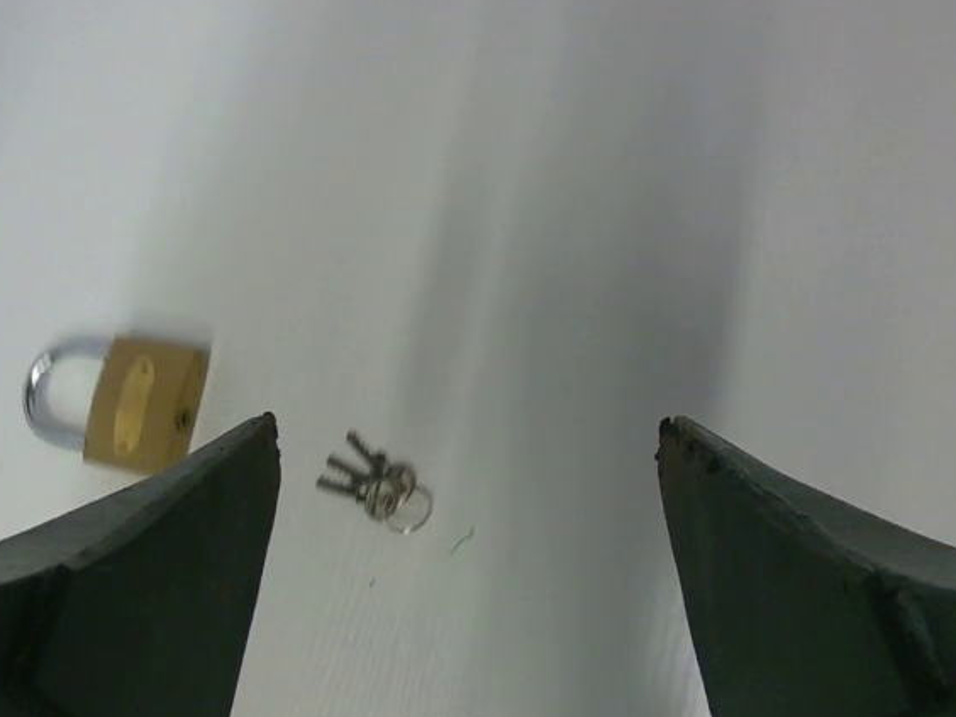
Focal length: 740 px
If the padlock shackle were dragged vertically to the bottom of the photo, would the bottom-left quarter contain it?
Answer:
Yes
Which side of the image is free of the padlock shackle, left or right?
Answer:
Right
